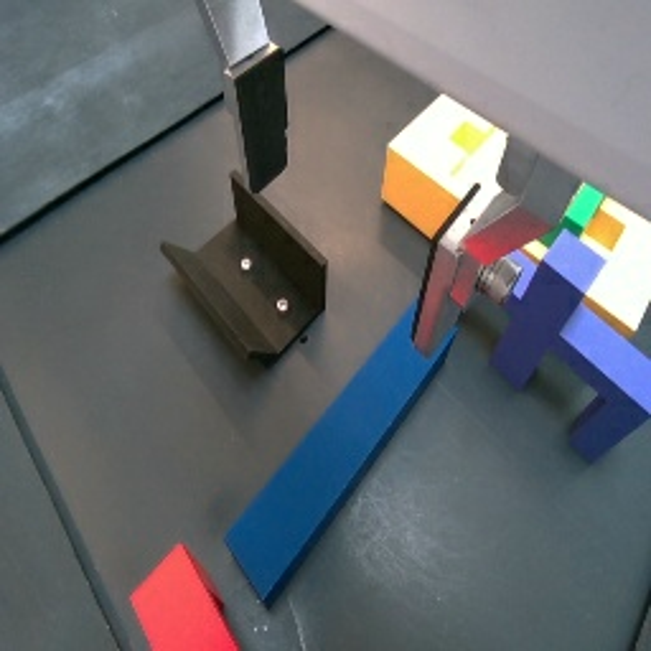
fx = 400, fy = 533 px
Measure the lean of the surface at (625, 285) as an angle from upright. 88°
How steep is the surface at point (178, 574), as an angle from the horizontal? 1°
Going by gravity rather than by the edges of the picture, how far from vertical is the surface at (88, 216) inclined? 90°
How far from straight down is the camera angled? 35°
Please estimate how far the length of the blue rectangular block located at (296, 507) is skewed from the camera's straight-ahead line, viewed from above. 42°
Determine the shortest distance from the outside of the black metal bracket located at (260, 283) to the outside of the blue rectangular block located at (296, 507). 0.063 m
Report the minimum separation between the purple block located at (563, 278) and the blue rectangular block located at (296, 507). 0.038 m
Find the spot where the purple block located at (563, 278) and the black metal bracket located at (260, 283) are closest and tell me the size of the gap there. 0.136 m
